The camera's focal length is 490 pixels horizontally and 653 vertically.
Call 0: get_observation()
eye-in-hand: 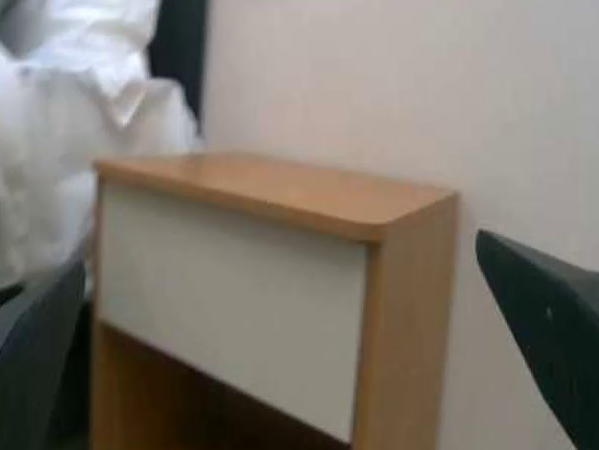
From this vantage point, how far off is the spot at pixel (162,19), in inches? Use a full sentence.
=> The spot at pixel (162,19) appears at a camera distance of 34.3 inches.
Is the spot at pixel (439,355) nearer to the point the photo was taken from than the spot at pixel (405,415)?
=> no
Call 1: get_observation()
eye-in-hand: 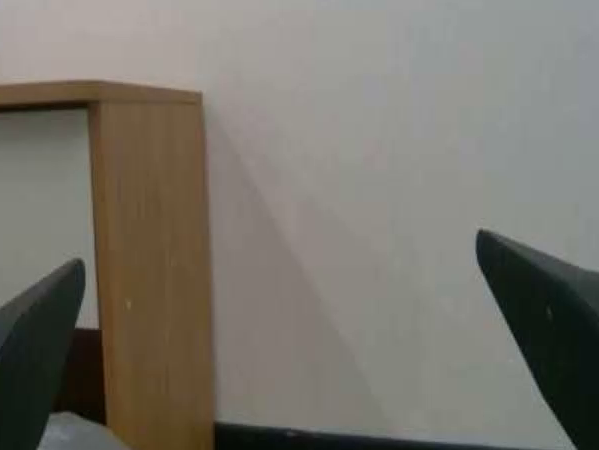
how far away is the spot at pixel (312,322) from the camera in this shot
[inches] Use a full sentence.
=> From where the picture was taken, the spot at pixel (312,322) is about 29.3 inches away.
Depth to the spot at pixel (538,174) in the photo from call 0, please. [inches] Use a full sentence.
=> The estimated depth of the spot at pixel (538,174) in the photo from call 0 from the camera is 26.8 inches.
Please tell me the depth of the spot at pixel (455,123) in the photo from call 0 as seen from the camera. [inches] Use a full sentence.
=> The image puts the spot at pixel (455,123) in the photo from call 0 at a depth of 28.5 inches.
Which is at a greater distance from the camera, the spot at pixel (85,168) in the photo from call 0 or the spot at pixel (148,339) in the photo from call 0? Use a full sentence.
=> Checking the spot at pixel (85,168) in the photo from call 0 against the spot at pixel (148,339) in the photo from call 0, the farther from the camera turns out to be the spot at pixel (85,168) in the photo from call 0.
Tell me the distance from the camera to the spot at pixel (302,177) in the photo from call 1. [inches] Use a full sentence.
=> Measured from the camera, the spot at pixel (302,177) in the photo from call 1 is 28.2 inches away.
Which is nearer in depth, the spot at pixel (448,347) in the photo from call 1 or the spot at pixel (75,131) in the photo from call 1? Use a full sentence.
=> Of the two, the spot at pixel (448,347) in the photo from call 1 and the spot at pixel (75,131) in the photo from call 1, the one nearest the camera is the spot at pixel (75,131) in the photo from call 1.
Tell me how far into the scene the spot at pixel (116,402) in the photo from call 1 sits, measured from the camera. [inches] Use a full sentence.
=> The range from the camera to the spot at pixel (116,402) in the photo from call 1 is 16.9 inches.
